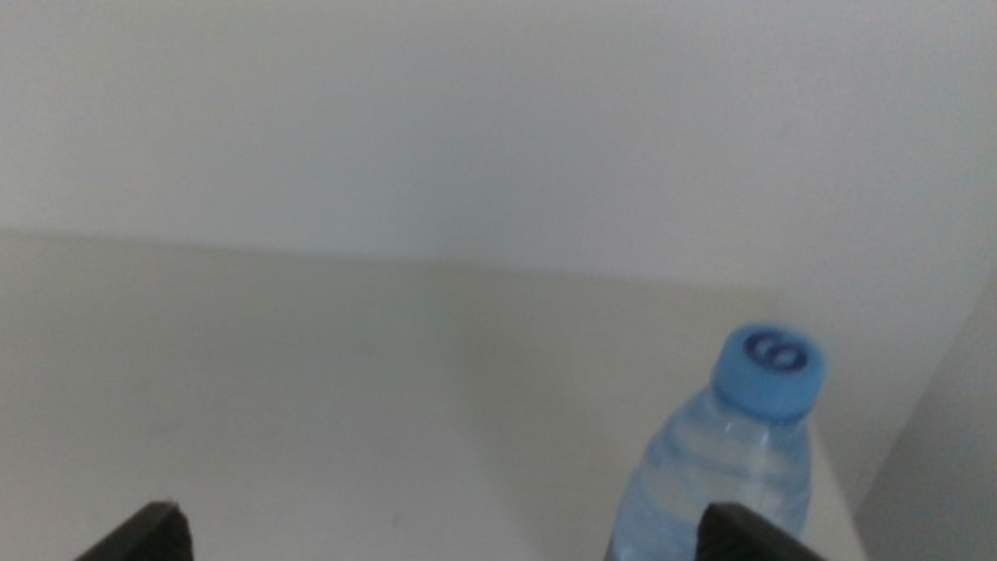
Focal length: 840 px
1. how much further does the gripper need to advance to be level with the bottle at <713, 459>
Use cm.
15.5
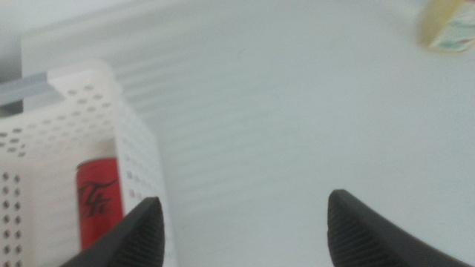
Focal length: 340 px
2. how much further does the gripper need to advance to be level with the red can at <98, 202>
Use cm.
17.6
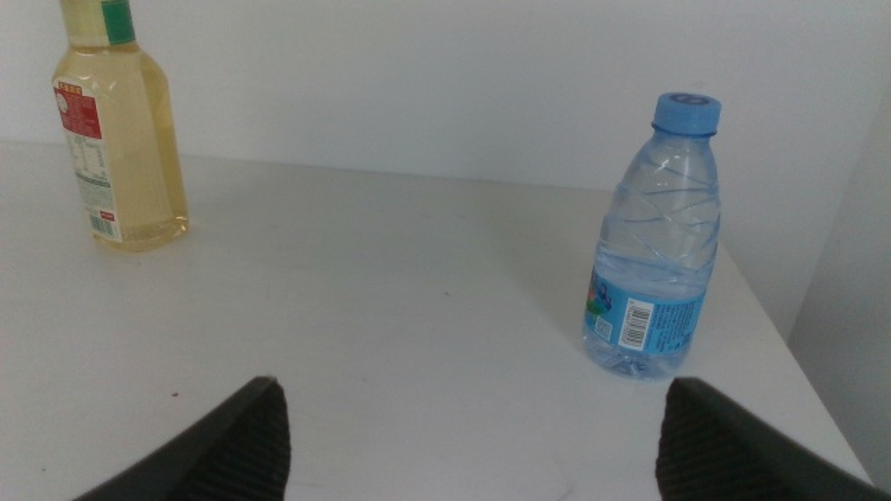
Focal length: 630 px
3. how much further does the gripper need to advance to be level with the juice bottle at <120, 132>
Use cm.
33.1
